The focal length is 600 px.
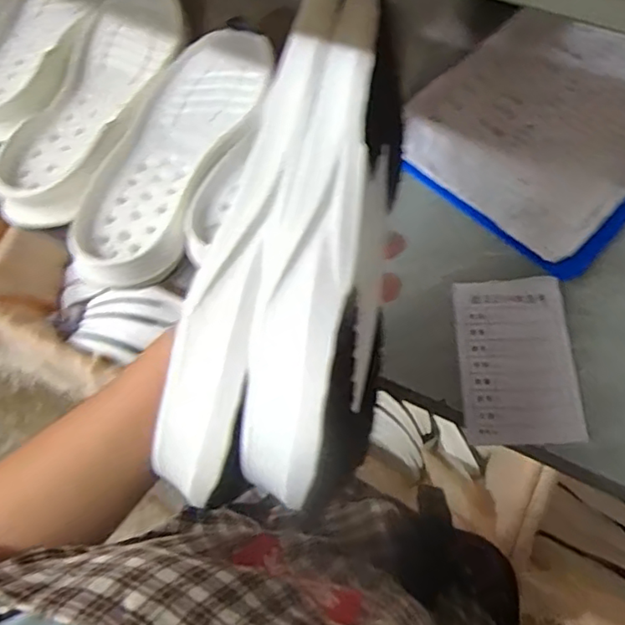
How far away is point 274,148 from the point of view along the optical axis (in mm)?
283

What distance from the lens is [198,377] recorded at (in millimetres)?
280

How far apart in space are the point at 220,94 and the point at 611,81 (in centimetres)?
37.4

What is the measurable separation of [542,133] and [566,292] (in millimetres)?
159

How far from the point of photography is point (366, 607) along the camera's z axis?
320mm

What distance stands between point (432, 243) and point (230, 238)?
246 millimetres

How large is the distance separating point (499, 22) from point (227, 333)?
1.587 feet

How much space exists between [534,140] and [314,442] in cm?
38.9

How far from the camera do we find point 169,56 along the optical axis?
1.976 ft

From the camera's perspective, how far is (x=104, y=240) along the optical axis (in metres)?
0.504

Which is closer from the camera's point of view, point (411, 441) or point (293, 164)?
point (293, 164)

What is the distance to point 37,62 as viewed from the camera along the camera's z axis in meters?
0.605

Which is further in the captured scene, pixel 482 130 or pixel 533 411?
pixel 482 130

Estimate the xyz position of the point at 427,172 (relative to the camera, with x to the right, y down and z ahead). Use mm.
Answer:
(98, -119, 494)

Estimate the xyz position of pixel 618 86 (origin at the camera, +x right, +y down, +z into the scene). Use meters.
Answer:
(0.287, -0.211, 0.515)

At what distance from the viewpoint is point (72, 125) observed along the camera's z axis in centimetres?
57.4

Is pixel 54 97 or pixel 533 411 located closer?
pixel 533 411

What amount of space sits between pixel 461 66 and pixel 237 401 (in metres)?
0.436

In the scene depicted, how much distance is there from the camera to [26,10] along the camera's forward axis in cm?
64.9

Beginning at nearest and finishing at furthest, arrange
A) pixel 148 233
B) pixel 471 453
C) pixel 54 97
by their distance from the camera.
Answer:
pixel 148 233, pixel 54 97, pixel 471 453

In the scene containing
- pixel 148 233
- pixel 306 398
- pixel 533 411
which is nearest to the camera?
pixel 306 398

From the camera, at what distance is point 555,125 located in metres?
0.516

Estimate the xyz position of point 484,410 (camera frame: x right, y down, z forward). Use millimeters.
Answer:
(126, 71, 434)
